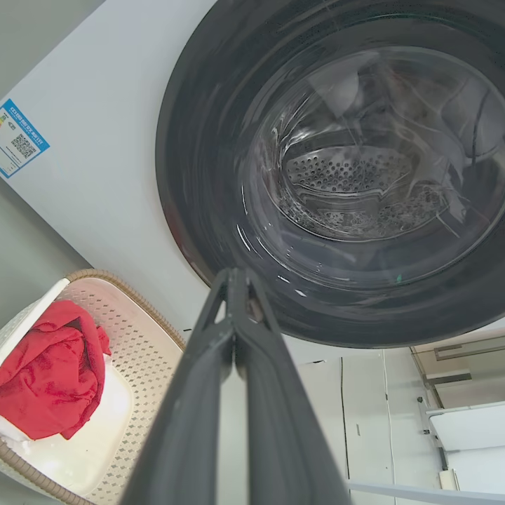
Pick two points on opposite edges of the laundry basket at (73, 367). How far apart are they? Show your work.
True span ≈ 23.7 cm
Opposite edges: (18, 480), (118, 279)
Apparent span = √((118 − 18)² + (480 − 279)²) = 225 px
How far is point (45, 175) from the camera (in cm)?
45.4
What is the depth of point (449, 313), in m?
0.454
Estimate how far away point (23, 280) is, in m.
0.506
